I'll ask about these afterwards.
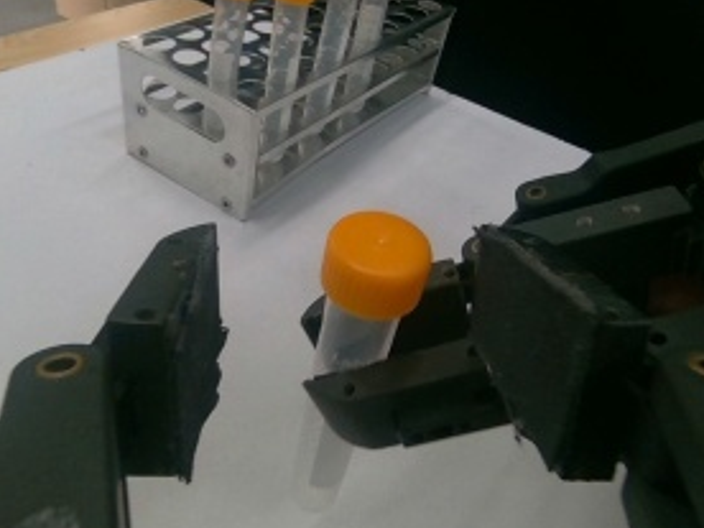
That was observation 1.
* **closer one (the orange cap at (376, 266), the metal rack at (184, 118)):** the orange cap
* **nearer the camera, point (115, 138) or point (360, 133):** point (115, 138)
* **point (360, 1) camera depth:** 33 centimetres
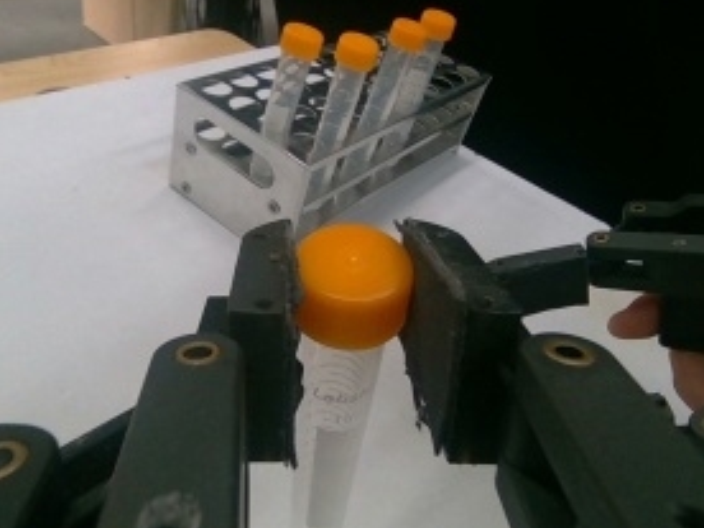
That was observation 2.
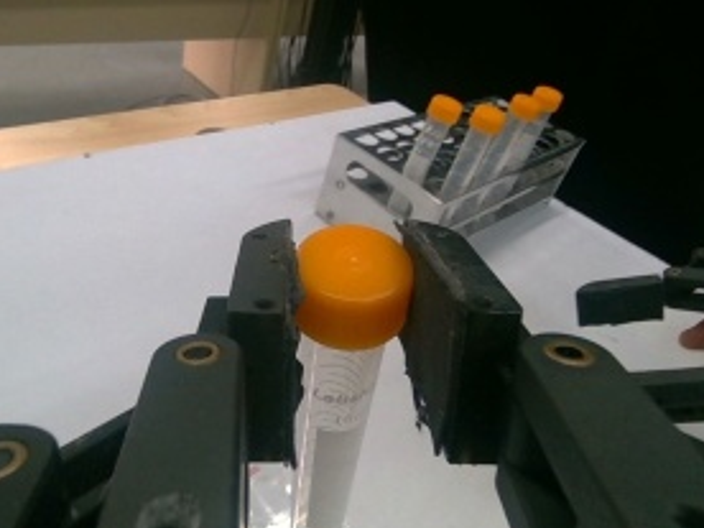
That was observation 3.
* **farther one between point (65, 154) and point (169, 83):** point (169, 83)
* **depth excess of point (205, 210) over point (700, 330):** 12 centimetres
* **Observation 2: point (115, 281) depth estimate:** 29 centimetres
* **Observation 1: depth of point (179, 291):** 8 centimetres
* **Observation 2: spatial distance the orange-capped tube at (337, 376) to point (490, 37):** 107 centimetres
